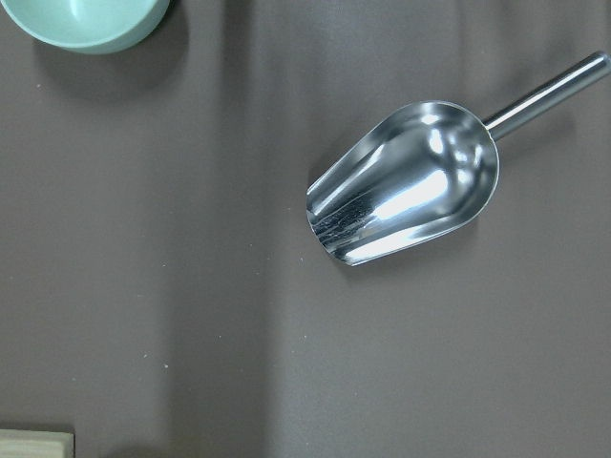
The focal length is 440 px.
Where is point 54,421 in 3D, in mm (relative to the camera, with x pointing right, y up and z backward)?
(-212, -163, -369)

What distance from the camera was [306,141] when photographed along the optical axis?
14.51 inches

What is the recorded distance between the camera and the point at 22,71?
1.249 feet

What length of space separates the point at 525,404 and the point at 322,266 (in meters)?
0.20

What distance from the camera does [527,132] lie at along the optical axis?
361mm

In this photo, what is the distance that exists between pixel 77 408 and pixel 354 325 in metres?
0.24

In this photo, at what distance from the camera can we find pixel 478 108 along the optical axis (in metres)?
0.36

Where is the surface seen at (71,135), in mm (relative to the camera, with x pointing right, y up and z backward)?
(-201, 79, -377)

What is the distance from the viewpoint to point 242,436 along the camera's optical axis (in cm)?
36.3

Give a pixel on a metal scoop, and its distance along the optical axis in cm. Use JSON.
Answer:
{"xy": [407, 180], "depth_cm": 33.9}

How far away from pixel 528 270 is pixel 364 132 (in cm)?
17.5

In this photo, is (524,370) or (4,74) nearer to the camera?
(524,370)

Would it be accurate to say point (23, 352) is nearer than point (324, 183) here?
No

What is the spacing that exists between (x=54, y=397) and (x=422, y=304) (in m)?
0.32

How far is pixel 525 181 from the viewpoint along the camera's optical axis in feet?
1.18

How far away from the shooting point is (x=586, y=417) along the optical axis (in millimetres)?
351

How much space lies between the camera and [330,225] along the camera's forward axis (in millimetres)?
355

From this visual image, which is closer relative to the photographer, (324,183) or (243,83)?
(324,183)
